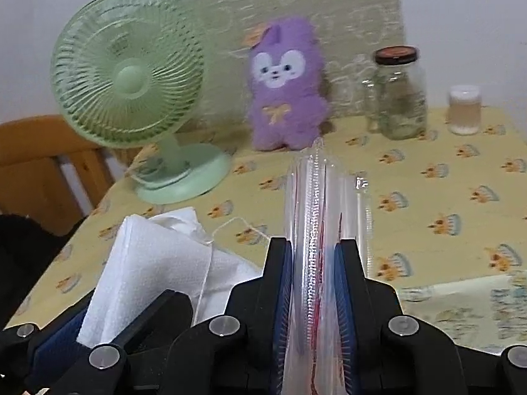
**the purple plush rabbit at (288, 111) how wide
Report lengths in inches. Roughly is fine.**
5 in

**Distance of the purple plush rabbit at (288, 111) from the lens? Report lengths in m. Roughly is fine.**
0.63 m

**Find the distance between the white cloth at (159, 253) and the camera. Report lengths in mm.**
122 mm

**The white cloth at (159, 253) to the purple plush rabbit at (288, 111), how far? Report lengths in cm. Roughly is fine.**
52 cm

